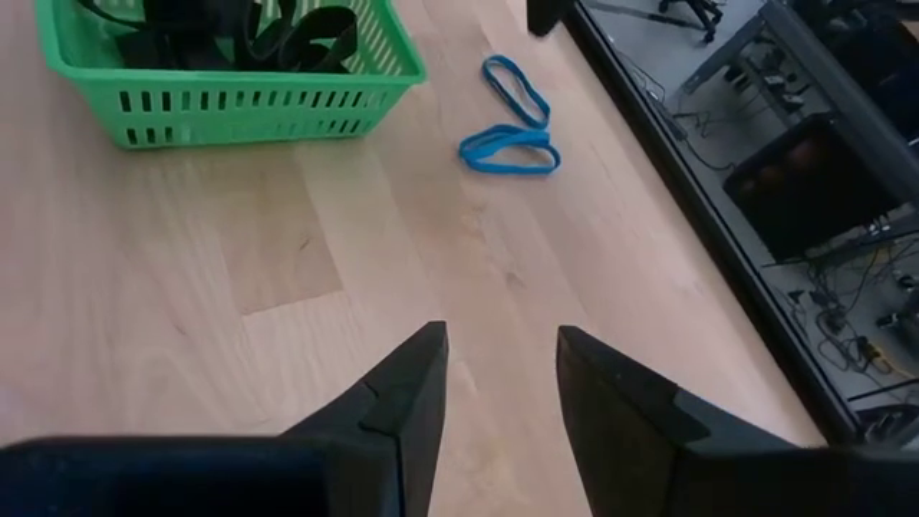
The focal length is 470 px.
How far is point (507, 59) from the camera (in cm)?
37.4
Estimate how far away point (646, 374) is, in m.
0.079
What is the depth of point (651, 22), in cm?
281.8
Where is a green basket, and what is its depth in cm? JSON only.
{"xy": [161, 108], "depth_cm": 19.0}
